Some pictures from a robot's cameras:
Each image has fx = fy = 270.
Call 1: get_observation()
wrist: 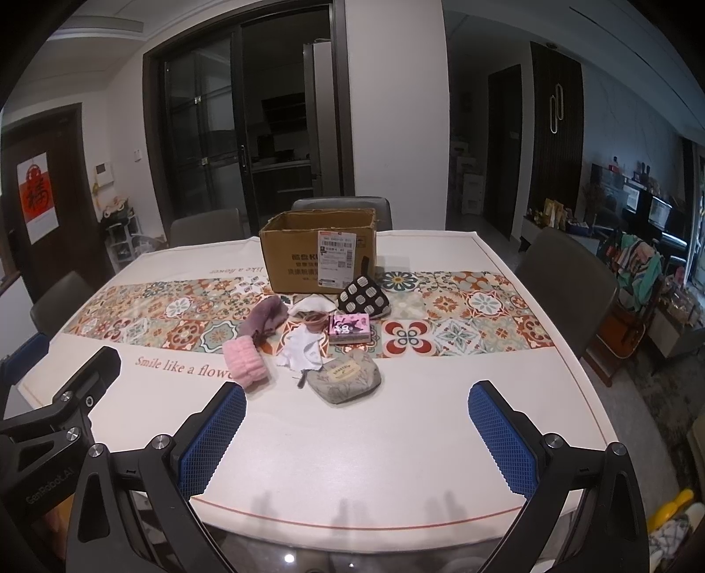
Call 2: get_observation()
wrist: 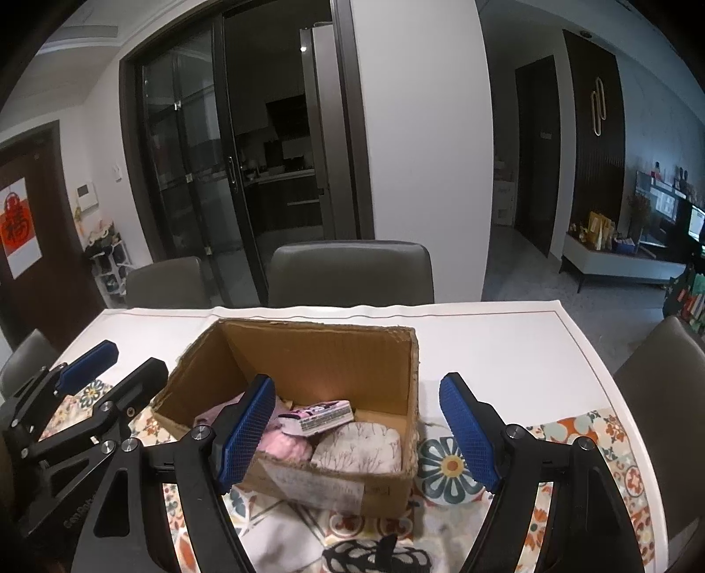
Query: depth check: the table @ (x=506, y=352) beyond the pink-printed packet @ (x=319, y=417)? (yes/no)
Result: yes
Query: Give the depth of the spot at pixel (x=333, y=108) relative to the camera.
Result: 1.098 m
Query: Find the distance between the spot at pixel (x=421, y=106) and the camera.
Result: 0.926 m
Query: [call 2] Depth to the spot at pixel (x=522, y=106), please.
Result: 2.031 m
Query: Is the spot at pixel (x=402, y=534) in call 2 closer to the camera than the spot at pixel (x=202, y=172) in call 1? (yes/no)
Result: yes
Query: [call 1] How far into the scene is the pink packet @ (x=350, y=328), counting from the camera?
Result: 0.447 m
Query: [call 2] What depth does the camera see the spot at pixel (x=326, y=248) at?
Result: 0.577 m
